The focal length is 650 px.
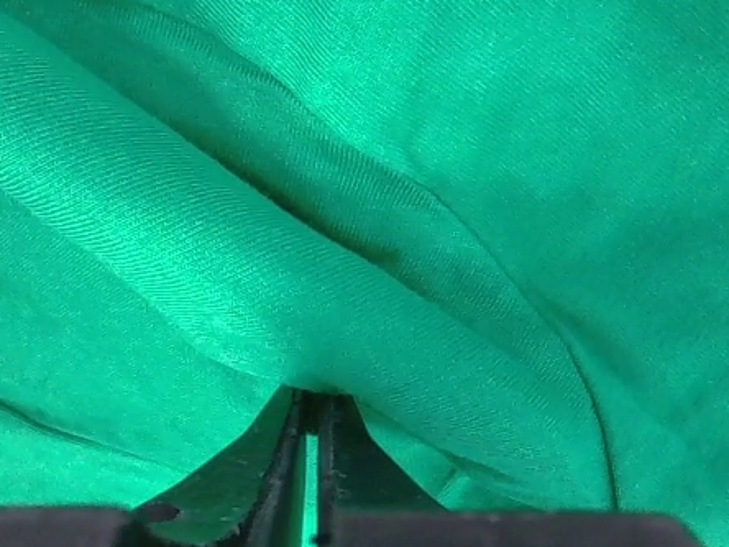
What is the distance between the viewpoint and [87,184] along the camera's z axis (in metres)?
0.11

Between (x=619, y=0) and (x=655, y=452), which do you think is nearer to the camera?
(x=619, y=0)

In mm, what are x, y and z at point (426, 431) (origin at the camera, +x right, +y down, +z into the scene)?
(12, 30, 122)

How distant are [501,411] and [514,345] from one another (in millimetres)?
13

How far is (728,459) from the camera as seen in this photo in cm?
12.5

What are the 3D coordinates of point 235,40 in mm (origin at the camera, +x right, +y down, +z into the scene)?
(-22, -39, 109)

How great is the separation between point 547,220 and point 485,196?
12 mm

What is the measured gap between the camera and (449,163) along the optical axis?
0.375 ft

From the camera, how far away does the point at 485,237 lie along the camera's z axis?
0.12 metres

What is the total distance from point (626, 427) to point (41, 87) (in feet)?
0.40

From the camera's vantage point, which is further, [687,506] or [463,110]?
[687,506]

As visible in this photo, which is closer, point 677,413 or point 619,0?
point 619,0

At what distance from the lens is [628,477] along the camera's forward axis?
0.13 m

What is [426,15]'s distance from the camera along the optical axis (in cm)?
10.2

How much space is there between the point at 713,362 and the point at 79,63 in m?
0.13

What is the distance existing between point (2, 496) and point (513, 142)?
7.01 inches

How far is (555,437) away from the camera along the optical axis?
122 millimetres

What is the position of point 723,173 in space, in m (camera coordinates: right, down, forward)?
(0.058, -0.016, 0.108)

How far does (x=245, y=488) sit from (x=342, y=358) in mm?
38

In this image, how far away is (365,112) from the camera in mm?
112

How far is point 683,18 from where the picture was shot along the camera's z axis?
9.9 centimetres
